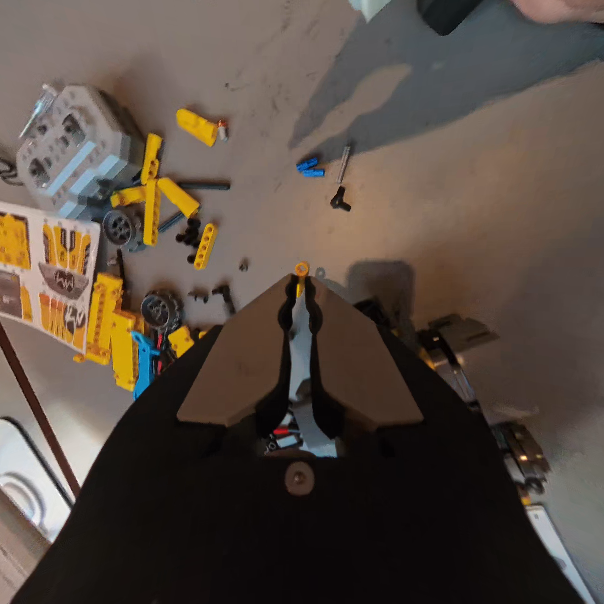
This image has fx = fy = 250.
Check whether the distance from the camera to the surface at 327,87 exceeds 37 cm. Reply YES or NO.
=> NO
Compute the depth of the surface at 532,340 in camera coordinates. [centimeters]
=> Estimated at 17.9 cm.
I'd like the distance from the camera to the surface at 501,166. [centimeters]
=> I'd estimate 16.4 cm.
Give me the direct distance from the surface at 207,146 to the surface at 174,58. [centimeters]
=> Approximately 6.7 cm.
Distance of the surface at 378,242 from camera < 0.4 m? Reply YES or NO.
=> YES
